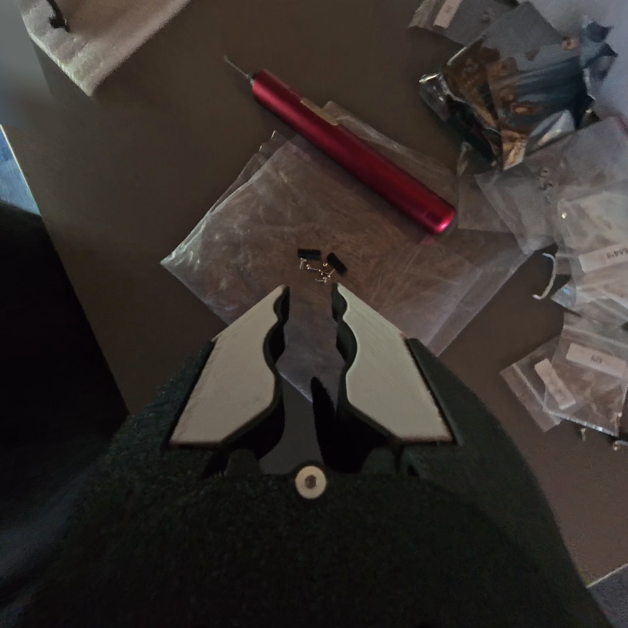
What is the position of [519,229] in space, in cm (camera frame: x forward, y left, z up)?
(16.3, -12.7, 5.2)

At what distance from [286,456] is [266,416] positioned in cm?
11.8

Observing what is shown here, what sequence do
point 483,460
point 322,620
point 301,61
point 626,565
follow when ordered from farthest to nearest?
point 301,61 → point 626,565 → point 483,460 → point 322,620

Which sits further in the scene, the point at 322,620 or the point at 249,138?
the point at 249,138

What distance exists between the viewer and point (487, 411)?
0.228ft

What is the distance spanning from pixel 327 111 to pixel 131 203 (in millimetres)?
160

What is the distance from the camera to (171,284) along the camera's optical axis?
0.187m

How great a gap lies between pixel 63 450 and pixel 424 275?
0.821 feet

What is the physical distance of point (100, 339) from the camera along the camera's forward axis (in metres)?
0.187

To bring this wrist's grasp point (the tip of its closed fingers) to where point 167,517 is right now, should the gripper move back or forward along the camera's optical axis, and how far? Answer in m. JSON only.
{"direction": "back", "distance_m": 0.106}

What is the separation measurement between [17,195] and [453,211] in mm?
2234

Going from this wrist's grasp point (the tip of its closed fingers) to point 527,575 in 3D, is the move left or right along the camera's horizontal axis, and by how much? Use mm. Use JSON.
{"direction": "right", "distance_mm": 34}

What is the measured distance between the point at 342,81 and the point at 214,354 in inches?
8.59

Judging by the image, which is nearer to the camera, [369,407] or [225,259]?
[369,407]

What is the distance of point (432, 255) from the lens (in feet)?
0.569

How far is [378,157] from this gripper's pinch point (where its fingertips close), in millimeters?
95

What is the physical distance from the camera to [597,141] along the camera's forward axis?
0.160 metres

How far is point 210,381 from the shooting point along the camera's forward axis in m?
0.078

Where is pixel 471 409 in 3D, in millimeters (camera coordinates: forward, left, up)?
(70, -42, -25)

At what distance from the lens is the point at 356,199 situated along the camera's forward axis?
7.17 inches

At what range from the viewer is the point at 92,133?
8.13 inches

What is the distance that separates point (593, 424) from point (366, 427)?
17.0 centimetres

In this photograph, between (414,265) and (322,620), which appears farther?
(414,265)

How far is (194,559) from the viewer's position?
0.042 meters

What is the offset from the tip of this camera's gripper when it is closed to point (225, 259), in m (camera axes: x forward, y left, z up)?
(0.032, 0.061, 0.023)

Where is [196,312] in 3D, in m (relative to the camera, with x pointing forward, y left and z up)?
(0.184, 0.082, 0.001)

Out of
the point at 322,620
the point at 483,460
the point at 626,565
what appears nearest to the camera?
the point at 322,620
